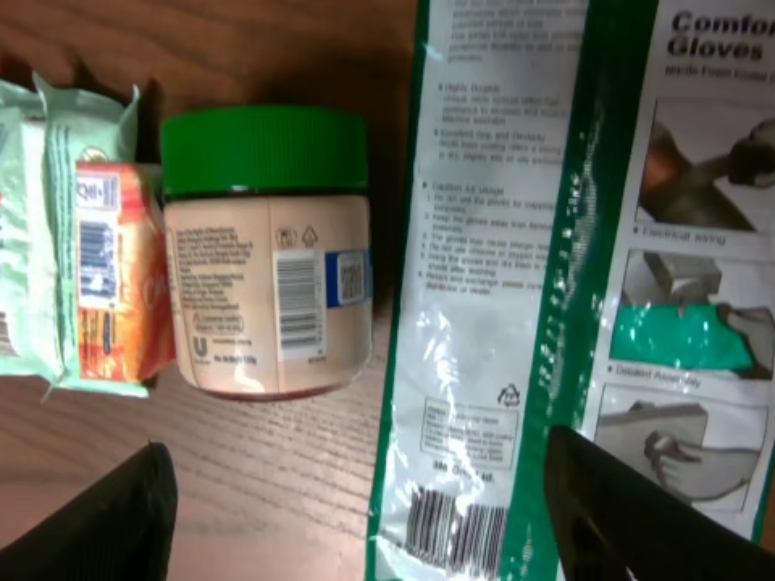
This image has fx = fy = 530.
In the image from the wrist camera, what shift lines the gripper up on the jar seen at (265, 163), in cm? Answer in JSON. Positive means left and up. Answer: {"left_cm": 2.2, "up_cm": 4.2}
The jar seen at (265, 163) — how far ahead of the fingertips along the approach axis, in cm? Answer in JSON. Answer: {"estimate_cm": 7.4}
